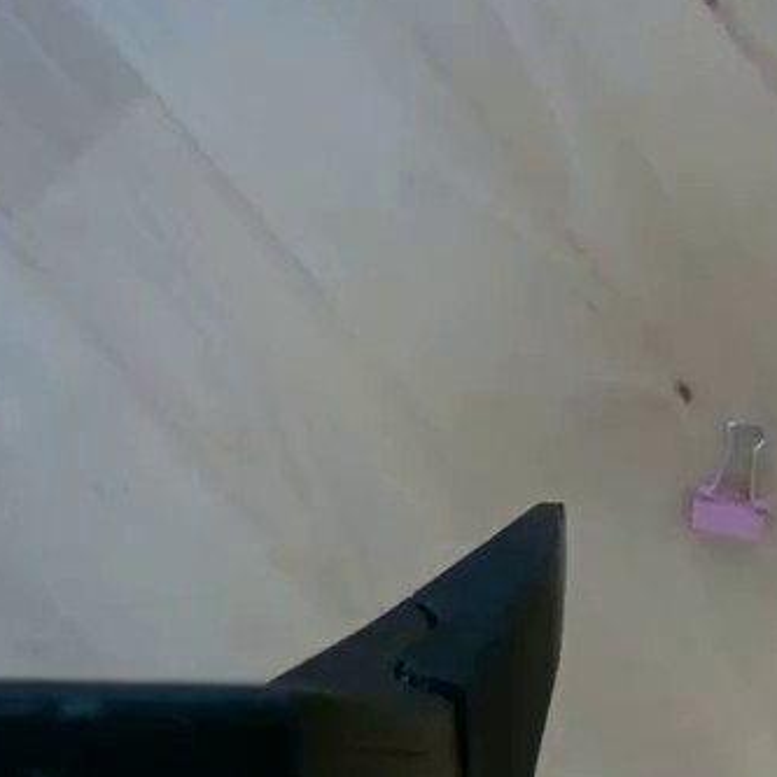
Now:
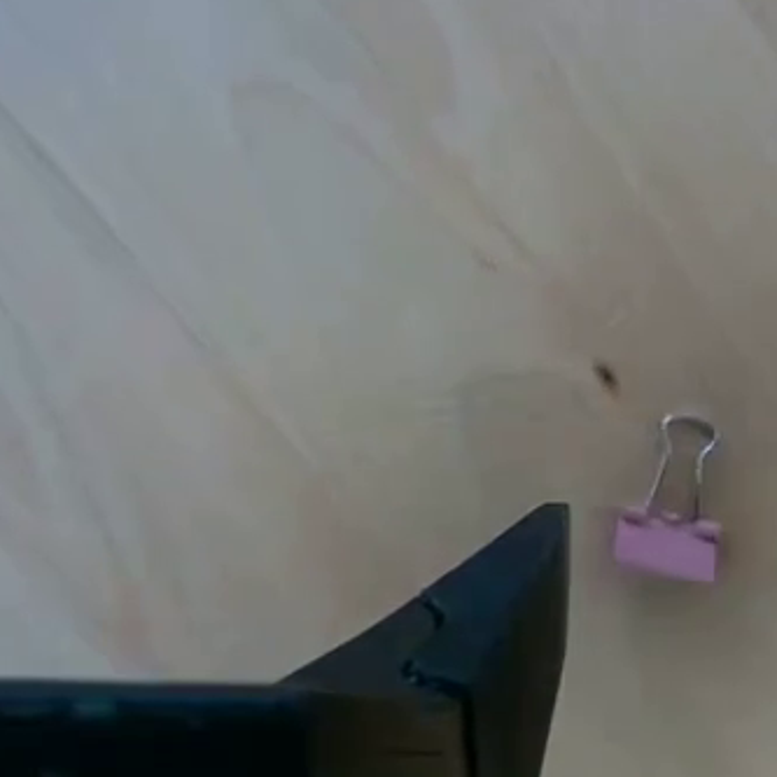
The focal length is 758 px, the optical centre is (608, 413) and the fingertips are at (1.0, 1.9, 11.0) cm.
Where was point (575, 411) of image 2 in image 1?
[658, 417]
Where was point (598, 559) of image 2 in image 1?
[680, 526]
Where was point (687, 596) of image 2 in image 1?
[746, 552]
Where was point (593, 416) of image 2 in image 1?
[673, 420]
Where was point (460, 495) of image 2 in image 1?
[573, 479]
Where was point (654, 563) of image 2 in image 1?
[722, 529]
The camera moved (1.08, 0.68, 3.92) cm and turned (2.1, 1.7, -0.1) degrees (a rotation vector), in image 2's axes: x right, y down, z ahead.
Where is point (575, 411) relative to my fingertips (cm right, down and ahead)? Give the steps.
In image 1: (658, 417)
Lens distortion: small
With the camera's turn undone = (658, 417) rotated by (-2.1, -1.7, 0.1) degrees = (635, 445)
Parallax in x = 635 − 575 = 60 px
Pixels from centre = 635 − 608 = 27 px
Depth = (focal length × move right − pixels from centre × move ahead) ÷ parallax = (758 × 1.08 − 27 × 3.92) ÷ 60 = (818.64 − 105.84) ÷ 60 = 712.8 ÷ 60 = 11.9 cm
Right of the camera = (x − centre x) × depth ÷ focal length = (575 − 608) × 11.9 ÷ 758 = -0.5 cm
Down from the camera = (y − centre y) × depth ÷ focal length = (411 − 413) × 11.9 ÷ 758 = 0.0 cm
Offset = (right, down, depth) − fingertips = (-0.5, 0.0, 11.9) − (1.0, 1.9, 11.0) = (-1.5, -1.9, 0.9) cm
Between the fingers? no
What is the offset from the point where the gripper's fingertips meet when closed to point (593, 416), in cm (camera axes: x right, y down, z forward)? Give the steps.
In image 1: (673, 420)
Lens distortion: small
With the camera's turn undone = (673, 420) rotated by (-2.1, -1.7, 0.1) degrees = (650, 448)
Parallax in x = 650 − 593 = 57 px
Pixels from centre = 650 − 608 = 42 px
Depth = (focal length × move right − pixels from centre × move ahead) ÷ parallax = (758 × 1.08 − 42 × 3.92) ÷ 57 = (818.64 − 164.64) ÷ 57 = 654 ÷ 57 = 11.5 cm
Right of the camera = (x − centre x) × depth ÷ focal length = (593 − 608) × 11.5 ÷ 758 = -0.2 cm
Down from the camera = (y − centre y) × depth ÷ focal length = (416 − 413) × 11.5 ÷ 758 = 0.0 cm
Offset = (right, down, depth) − fingertips = (-0.2, 0.0, 11.5) − (1.0, 1.9, 11.0) = (-1.2, -1.9, 0.5) cm
Between the fingers? maybe
